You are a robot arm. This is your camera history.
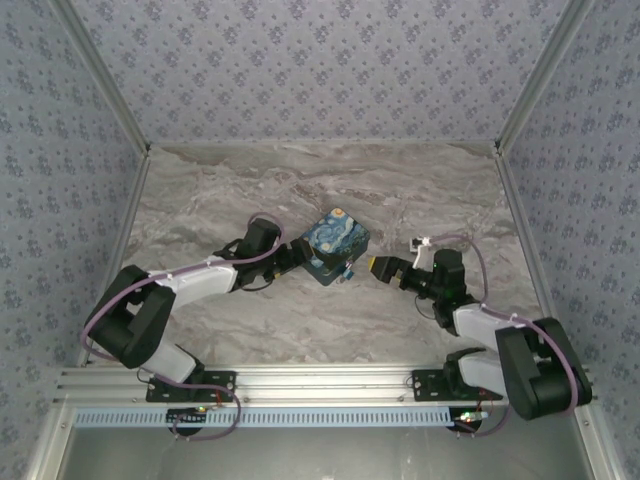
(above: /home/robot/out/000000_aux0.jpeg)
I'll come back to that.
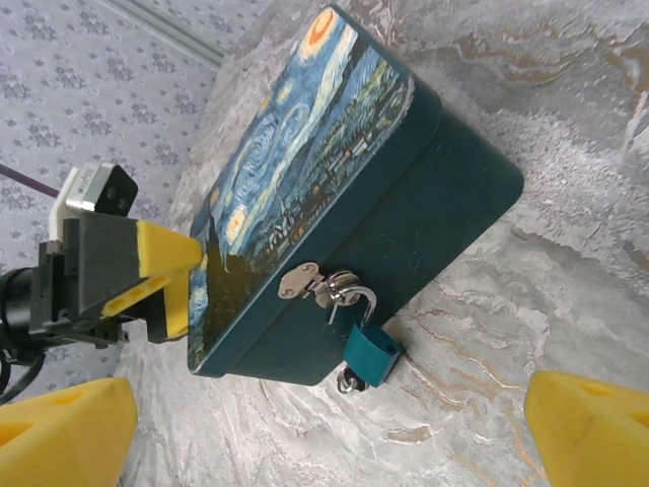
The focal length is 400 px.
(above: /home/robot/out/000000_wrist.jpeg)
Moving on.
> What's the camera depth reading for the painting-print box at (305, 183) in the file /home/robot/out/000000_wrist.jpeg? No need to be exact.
It's 6 inches away.
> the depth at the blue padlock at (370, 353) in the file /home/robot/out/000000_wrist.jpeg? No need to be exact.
Roughly 7 inches from the viewpoint.
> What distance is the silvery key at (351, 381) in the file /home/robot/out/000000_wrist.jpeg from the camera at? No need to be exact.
8 inches from the camera.
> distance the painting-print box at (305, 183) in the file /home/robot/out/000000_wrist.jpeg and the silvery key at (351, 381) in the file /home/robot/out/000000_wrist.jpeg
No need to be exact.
Approximately 4 inches.
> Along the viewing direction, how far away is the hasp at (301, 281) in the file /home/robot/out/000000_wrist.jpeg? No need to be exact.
About 6 inches.
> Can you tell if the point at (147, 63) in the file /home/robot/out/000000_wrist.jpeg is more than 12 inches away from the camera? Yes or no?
Yes
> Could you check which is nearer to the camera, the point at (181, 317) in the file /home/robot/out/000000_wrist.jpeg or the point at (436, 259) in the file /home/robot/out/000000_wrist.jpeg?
The point at (436, 259) in the file /home/robot/out/000000_wrist.jpeg is closer to the camera.
